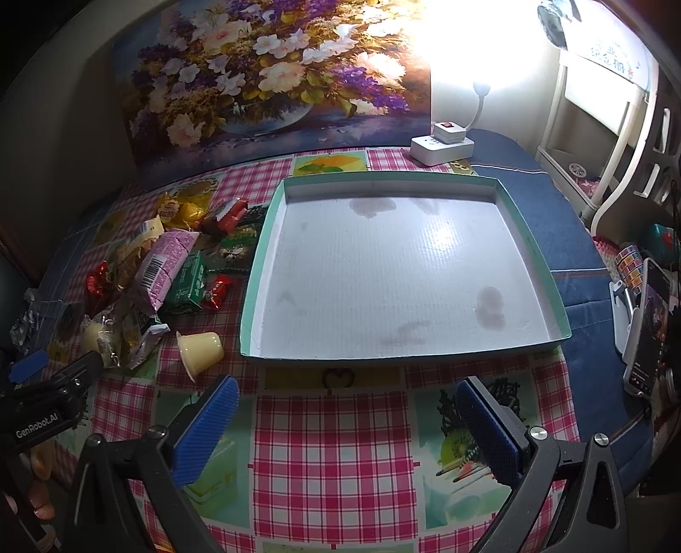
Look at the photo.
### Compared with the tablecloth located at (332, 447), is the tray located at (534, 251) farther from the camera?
yes

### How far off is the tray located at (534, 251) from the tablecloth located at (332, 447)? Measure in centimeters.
27.6 cm

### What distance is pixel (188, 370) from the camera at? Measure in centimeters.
18.2 cm

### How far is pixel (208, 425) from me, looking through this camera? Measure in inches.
3.0 in

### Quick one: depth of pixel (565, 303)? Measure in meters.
0.216 m

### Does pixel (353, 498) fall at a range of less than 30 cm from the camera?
yes

